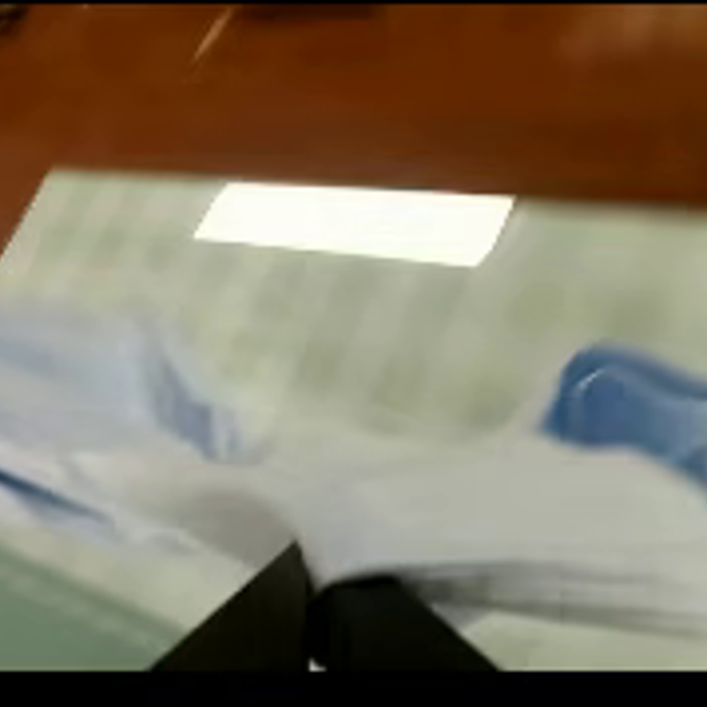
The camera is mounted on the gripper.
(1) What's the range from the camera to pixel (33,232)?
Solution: 95.5 cm.
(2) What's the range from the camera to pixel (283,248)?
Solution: 80.7 cm.
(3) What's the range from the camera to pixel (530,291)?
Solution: 69.1 cm.
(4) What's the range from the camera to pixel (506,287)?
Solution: 70.1 cm.
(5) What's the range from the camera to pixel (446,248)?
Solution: 74.1 cm.
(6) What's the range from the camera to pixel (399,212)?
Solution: 78.3 cm.
